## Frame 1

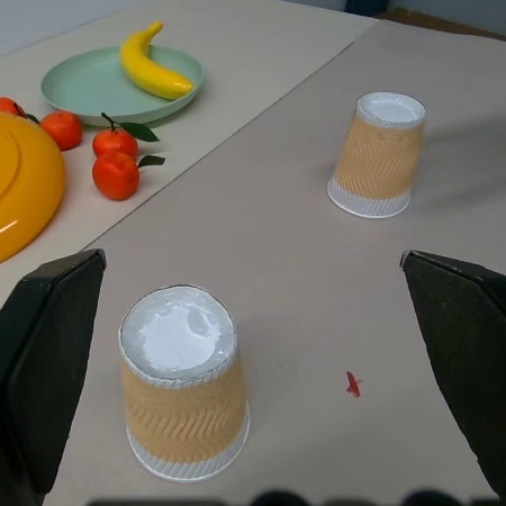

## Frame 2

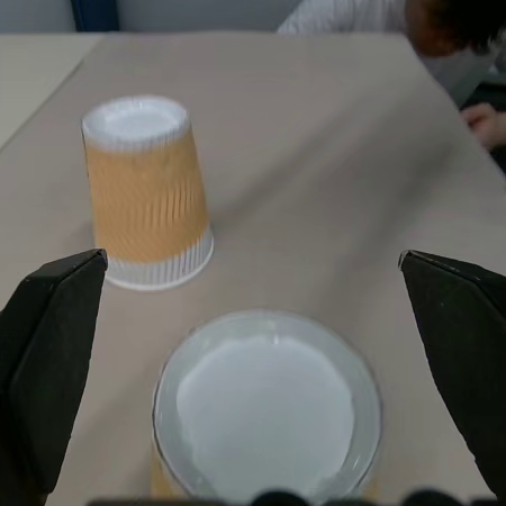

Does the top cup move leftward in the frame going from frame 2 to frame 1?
no

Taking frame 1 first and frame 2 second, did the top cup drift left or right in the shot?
left

